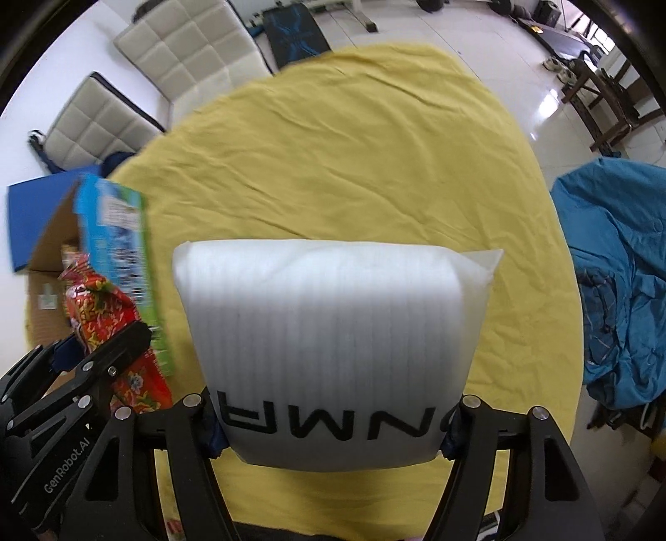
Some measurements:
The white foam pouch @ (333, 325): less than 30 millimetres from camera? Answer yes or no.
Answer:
No.
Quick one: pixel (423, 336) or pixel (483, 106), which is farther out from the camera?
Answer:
pixel (483, 106)
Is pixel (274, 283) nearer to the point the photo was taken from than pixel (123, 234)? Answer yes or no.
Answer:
Yes.
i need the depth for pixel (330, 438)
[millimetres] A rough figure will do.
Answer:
71
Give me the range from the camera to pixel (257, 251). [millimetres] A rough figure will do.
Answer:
68
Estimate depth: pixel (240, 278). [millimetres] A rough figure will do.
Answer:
64
